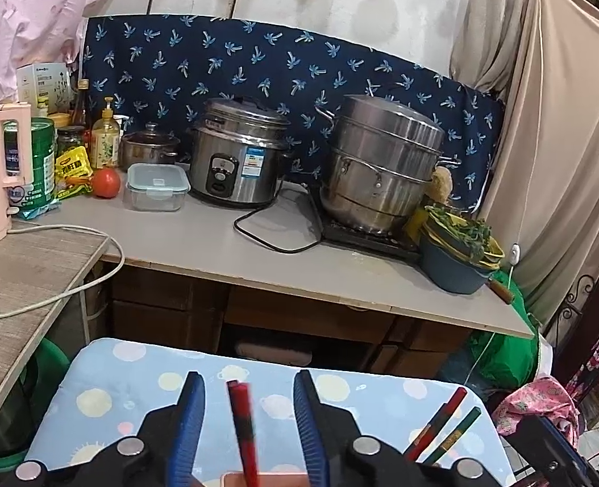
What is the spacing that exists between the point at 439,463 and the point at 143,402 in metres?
0.417

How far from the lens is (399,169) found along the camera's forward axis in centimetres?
80.1

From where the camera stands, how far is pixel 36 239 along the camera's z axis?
501mm

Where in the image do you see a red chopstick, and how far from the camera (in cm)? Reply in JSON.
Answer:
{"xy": [246, 449], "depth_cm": 18.7}

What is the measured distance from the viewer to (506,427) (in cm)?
87.3

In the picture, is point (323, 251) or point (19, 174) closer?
point (19, 174)

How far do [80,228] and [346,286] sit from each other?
0.545 metres

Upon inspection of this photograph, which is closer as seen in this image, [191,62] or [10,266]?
[10,266]

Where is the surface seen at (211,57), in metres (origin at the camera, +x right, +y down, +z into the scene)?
(-0.251, -0.591, 0.962)

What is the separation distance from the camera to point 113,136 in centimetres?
86.6

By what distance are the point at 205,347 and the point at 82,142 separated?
660mm

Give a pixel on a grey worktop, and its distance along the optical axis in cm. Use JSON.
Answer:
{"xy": [248, 256], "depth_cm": 70.2}

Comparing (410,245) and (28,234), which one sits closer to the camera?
(28,234)

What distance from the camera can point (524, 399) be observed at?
2.889ft

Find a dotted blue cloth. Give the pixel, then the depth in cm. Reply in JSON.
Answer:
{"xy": [134, 392], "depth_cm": 38.2}

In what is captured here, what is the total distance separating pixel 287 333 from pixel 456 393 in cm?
72.2

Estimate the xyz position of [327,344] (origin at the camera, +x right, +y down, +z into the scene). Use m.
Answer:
(0.084, 0.288, 0.984)

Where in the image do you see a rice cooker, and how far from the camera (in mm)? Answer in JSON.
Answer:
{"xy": [236, 159], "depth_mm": 828}

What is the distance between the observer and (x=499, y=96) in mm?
1074

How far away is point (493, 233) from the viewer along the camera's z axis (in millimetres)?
1135

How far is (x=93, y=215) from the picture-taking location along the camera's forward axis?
2.243ft
